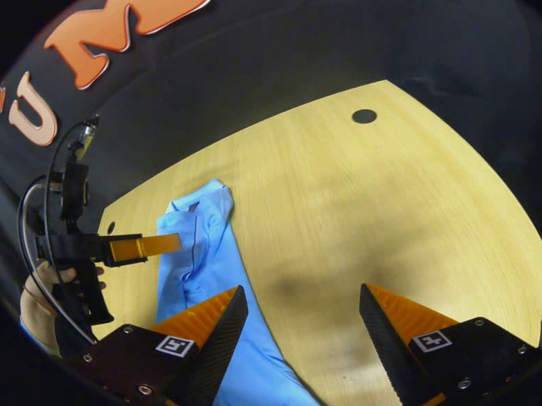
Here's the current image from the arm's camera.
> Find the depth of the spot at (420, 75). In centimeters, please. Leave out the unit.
39.8
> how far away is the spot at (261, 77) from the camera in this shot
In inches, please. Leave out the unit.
16.5
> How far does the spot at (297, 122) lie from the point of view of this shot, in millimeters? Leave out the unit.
496
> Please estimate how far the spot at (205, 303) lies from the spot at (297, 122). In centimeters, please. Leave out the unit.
48.4
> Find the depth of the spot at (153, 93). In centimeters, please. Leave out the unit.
39.1
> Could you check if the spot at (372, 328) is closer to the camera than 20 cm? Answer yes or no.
Yes.
